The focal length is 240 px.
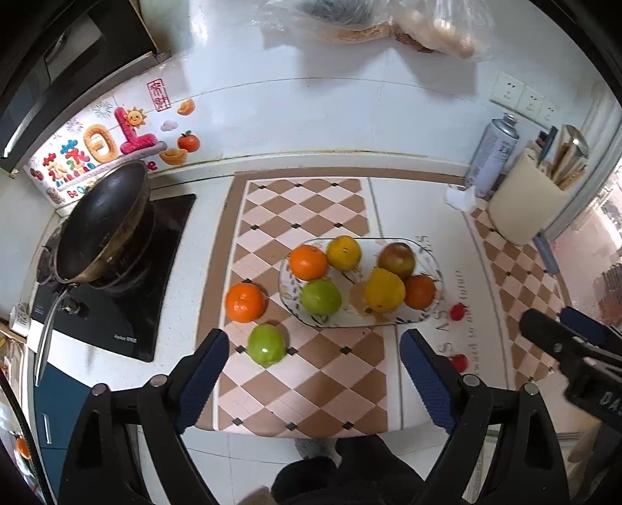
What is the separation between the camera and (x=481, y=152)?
0.430 m

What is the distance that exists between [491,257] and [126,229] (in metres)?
0.721

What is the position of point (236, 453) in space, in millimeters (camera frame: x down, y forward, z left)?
(904, 833, 367)

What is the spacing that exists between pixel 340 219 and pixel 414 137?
283 mm

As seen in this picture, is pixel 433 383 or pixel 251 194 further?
pixel 251 194

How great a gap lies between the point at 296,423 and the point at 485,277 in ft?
1.460

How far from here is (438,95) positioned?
36.1 centimetres

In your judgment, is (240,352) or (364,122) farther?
(364,122)

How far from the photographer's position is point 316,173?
543 millimetres

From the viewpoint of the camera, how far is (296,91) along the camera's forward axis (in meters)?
0.383

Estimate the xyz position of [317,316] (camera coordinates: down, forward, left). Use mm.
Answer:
(81, 364, -6)

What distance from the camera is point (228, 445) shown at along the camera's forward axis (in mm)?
850

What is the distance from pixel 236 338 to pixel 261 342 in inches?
2.99

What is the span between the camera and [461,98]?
1.162 ft

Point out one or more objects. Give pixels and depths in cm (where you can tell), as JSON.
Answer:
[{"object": "green fruit", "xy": [266, 345], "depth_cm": 30.9}, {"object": "patterned oval plate", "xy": [426, 316], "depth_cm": 34.2}, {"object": "black wok", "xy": [103, 225]}]

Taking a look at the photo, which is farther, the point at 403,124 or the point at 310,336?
the point at 403,124

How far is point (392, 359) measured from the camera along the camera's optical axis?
338 millimetres

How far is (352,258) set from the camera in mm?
368
